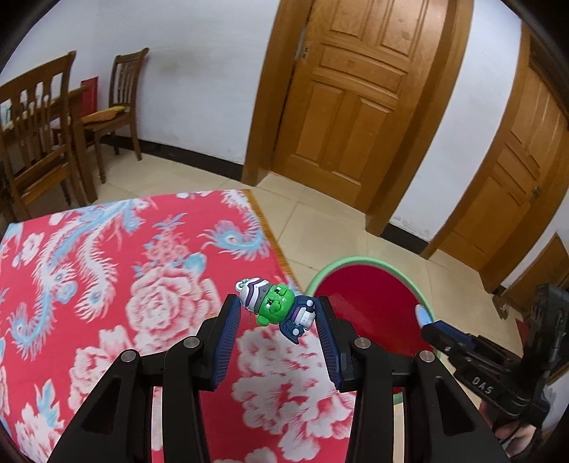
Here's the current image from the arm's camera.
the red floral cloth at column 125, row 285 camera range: 8.4 in.
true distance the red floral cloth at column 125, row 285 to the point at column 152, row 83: 65.8 in.
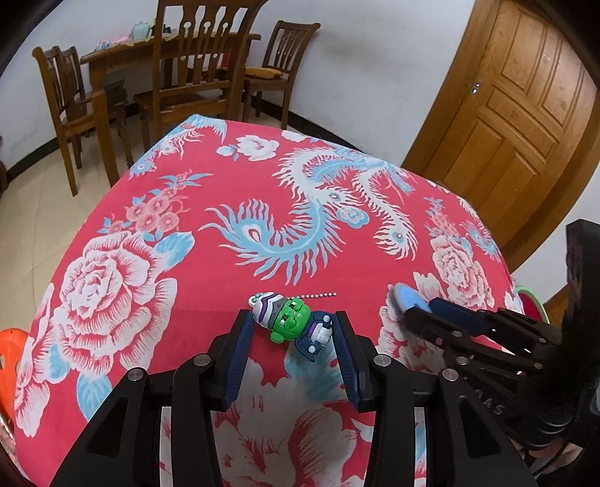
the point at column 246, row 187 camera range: 8.8 in.
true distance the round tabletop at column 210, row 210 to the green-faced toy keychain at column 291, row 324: 5.2 in.
